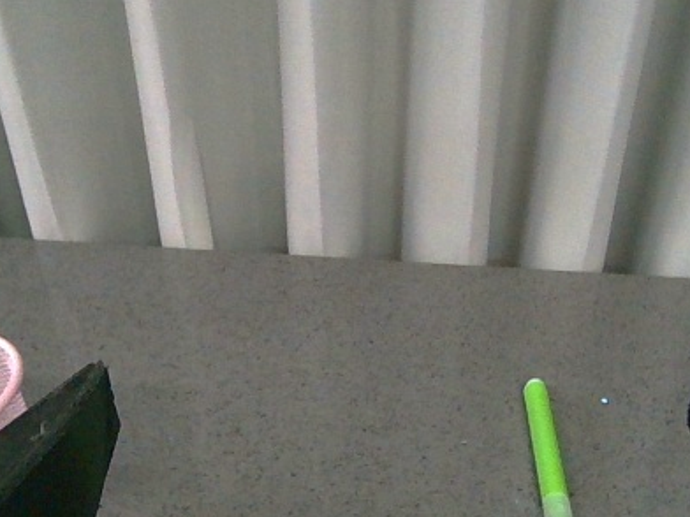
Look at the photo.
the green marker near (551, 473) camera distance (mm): 414
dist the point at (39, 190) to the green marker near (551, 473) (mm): 505
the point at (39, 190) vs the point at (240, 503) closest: point at (240, 503)
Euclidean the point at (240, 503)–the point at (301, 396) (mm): 97
